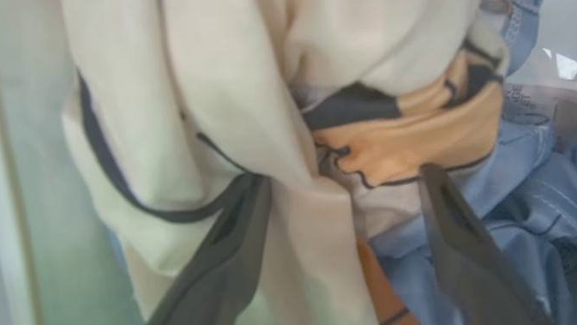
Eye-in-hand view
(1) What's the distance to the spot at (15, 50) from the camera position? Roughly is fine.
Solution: 0.07 meters
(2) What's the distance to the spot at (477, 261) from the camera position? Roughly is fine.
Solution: 0.07 meters
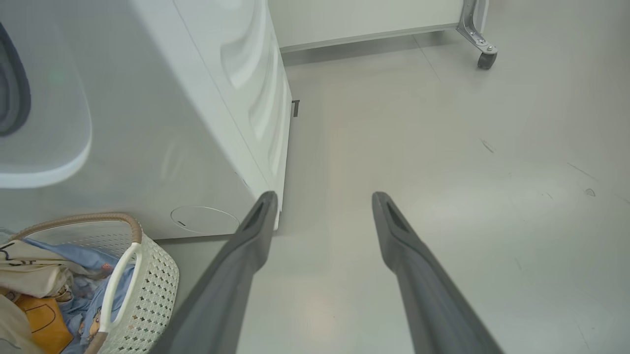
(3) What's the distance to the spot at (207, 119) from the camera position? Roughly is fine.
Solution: 0.25 meters
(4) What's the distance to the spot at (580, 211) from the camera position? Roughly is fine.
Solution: 0.39 meters
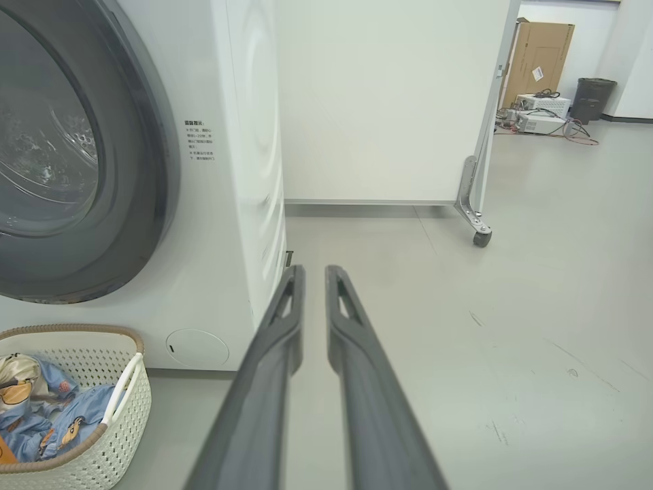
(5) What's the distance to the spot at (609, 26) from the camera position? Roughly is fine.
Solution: 2.39 meters
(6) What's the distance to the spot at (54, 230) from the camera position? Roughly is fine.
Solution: 0.42 meters
